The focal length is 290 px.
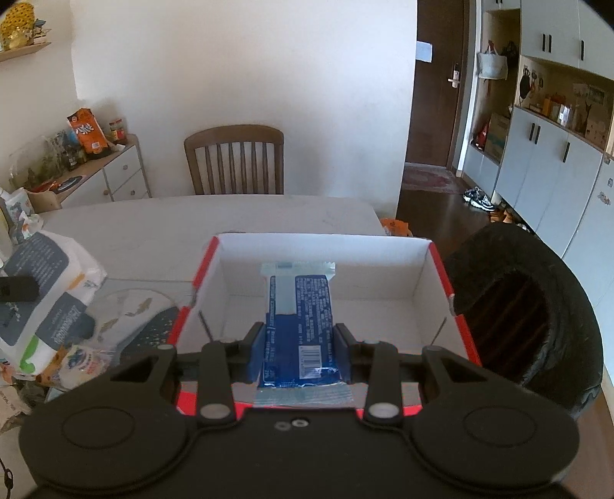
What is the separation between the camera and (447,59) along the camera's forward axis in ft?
6.589

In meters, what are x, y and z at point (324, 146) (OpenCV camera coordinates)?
(0.101, -0.517, 1.207)

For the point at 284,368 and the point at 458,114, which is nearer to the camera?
the point at 284,368

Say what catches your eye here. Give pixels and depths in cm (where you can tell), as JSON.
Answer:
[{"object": "wooden chair", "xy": [234, 161], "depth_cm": 124.1}, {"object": "pale table", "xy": [173, 223], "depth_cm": 57.9}, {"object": "tissue pack", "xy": [46, 296]}, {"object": "round patterned mat", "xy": [142, 307], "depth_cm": 39.8}, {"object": "black jacket", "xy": [530, 311], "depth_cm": 47.6}]

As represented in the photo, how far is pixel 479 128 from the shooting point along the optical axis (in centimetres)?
221.2

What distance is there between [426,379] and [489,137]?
9.220 feet

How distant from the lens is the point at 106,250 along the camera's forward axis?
20.18 inches

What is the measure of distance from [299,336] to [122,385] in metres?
0.097

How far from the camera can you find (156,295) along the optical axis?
420 mm

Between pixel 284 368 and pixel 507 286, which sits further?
pixel 507 286

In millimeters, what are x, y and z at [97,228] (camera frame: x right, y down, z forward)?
(-513, -86, 584)

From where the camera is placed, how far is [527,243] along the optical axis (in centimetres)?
46.6

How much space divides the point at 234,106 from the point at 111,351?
1101 mm

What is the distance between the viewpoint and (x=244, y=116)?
1114 millimetres

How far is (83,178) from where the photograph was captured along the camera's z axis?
2.690 feet

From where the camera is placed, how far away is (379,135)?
1158mm

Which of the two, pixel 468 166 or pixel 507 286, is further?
pixel 468 166

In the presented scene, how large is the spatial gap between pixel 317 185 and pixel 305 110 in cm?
36.7
